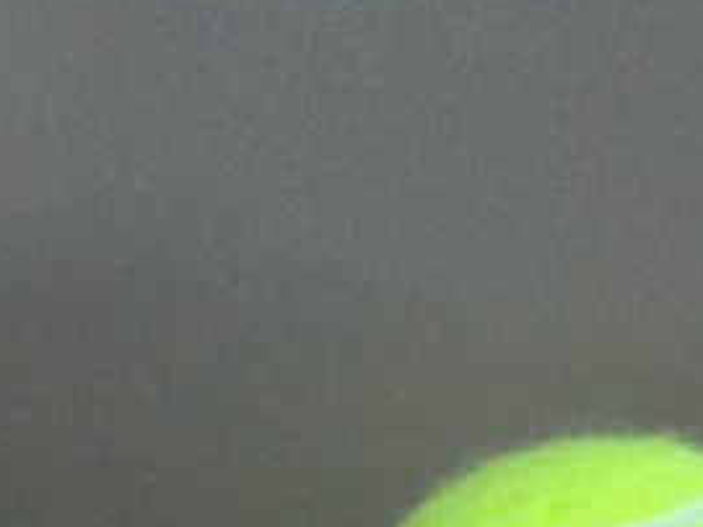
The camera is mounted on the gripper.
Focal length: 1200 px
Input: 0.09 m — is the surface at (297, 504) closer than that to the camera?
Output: no
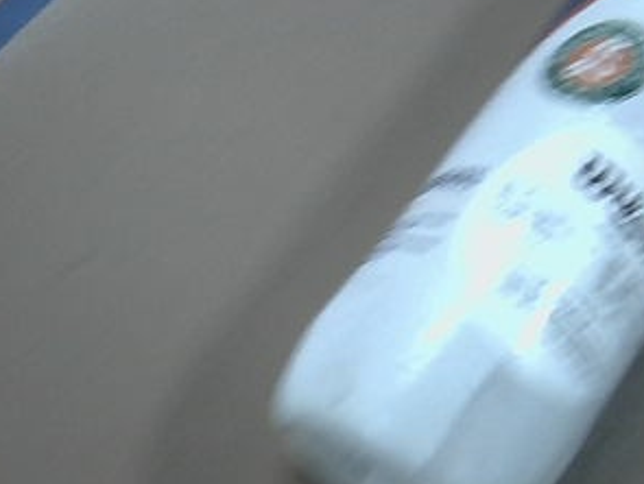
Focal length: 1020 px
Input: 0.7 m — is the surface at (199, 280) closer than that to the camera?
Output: yes
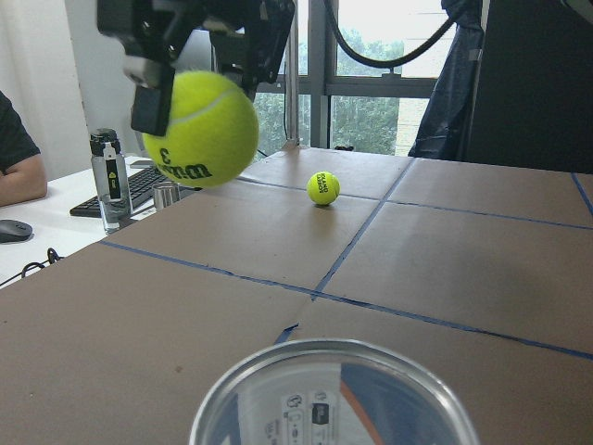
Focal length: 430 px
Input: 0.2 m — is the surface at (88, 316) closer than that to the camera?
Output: no
